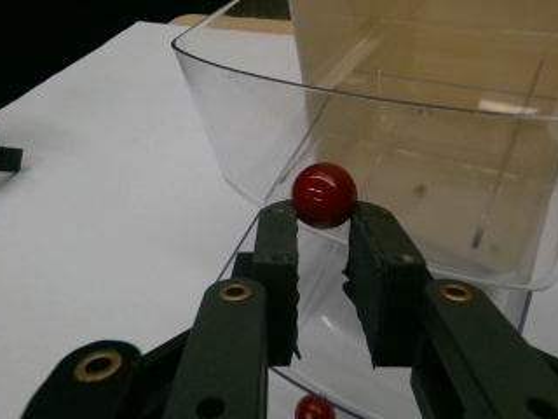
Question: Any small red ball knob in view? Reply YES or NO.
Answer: YES.

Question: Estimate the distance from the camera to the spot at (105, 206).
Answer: 33.0 centimeters.

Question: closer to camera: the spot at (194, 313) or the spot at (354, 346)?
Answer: The spot at (354, 346).

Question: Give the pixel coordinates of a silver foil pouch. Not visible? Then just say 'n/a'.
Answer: n/a

